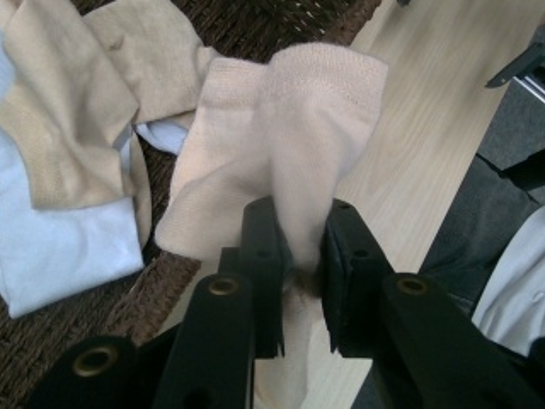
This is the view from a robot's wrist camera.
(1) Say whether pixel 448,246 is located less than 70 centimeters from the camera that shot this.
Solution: yes
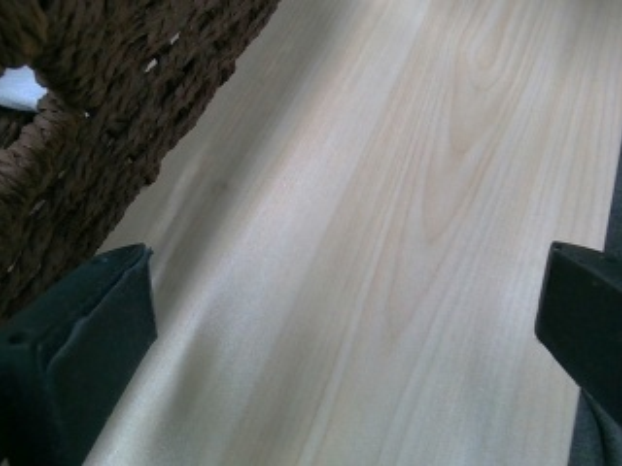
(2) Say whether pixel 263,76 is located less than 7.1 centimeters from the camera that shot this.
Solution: no
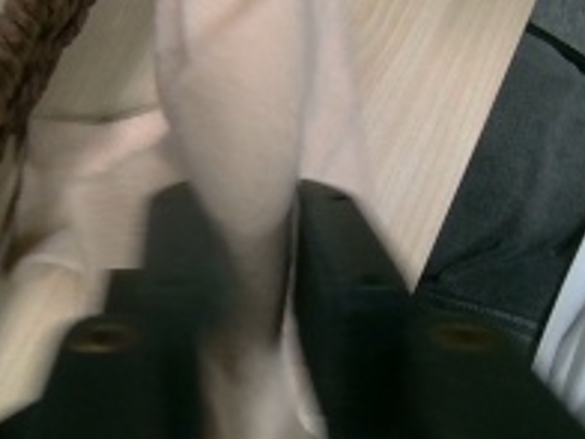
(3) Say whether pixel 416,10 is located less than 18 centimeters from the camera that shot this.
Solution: no
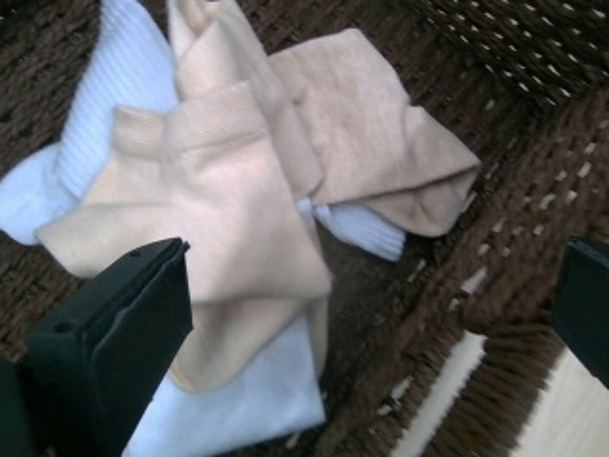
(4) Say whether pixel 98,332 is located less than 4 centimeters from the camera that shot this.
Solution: no
